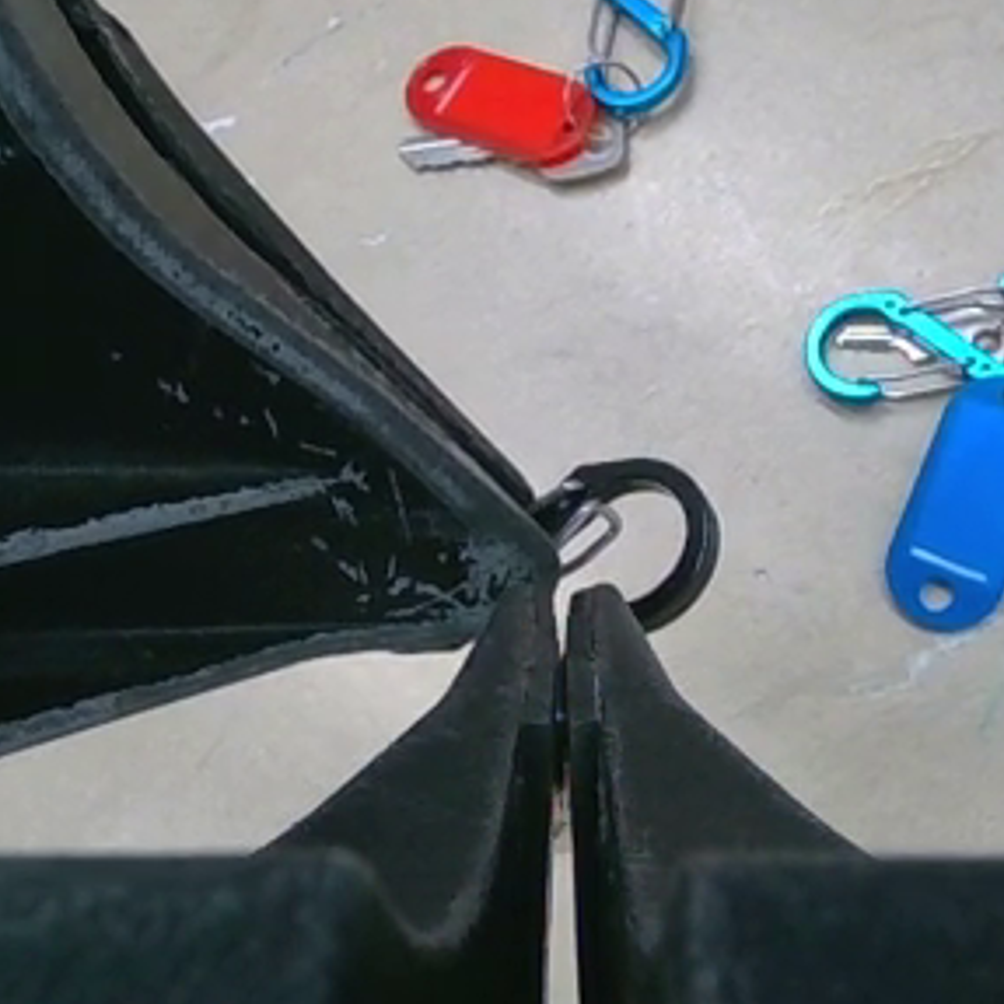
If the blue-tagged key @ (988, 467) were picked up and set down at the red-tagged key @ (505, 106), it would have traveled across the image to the left.
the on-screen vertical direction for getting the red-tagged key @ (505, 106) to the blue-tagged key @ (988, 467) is down
